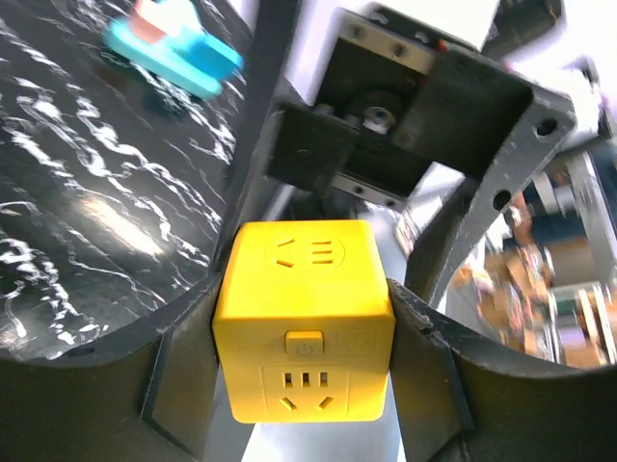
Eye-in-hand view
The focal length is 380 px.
(1) How broad is the yellow cube adapter? In centimetres, please. No need to be exact.
Solution: 6 cm
